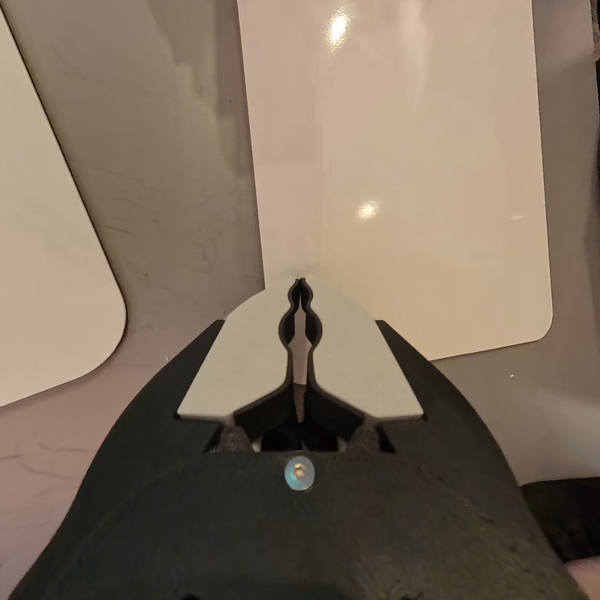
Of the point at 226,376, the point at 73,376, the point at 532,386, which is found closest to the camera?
the point at 226,376

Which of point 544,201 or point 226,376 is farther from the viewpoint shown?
point 544,201

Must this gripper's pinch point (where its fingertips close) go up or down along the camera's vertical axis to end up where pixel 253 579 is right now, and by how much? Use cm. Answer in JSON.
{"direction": "down", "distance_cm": 5.2}

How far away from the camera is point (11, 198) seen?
0.365 ft

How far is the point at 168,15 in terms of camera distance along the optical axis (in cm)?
13.0

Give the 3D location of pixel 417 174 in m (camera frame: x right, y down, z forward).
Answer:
(0.080, -0.085, 0.170)

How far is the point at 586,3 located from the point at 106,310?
43.7cm

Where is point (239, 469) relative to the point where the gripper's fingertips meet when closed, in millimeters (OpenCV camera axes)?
(-13, 44, -93)

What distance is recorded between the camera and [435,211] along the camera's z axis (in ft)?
0.572

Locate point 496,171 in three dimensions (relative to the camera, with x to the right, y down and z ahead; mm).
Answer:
(147, -96, 188)

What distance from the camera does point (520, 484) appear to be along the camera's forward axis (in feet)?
0.644

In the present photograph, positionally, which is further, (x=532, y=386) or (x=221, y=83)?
(x=532, y=386)

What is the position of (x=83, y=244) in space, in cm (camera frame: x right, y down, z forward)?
(-10.2, -2.6, 11.9)

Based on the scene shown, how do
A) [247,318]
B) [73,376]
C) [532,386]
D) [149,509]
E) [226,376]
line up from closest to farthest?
[149,509] → [226,376] → [247,318] → [73,376] → [532,386]

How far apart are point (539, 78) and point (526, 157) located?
6.7 centimetres

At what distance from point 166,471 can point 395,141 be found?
0.202 metres

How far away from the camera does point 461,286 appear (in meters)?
0.180

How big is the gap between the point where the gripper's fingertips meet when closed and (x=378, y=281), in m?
0.054

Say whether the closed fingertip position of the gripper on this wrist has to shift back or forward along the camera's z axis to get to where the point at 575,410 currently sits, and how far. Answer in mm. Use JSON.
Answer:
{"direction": "forward", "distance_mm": 69}

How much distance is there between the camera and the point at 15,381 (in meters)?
0.112

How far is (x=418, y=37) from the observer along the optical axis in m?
0.170

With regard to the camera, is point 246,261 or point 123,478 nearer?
point 123,478

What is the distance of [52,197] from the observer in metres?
0.115

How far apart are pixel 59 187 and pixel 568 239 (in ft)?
1.139

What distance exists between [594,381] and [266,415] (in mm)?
307

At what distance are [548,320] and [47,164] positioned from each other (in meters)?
0.337

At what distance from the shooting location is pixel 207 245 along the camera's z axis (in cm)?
13.6
